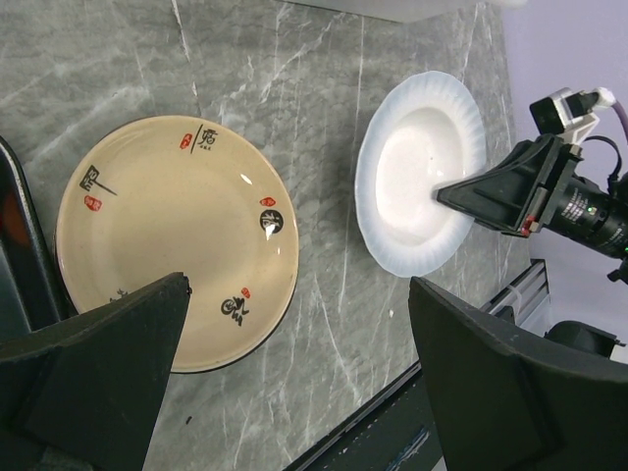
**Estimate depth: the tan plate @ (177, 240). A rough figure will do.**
0.24 meters.

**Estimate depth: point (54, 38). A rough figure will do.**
0.22 meters.

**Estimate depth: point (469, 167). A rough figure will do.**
0.40 meters.

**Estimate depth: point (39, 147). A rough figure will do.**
0.21 meters.

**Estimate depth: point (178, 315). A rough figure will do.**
0.14 meters.

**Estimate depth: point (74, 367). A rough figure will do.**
0.08 meters.

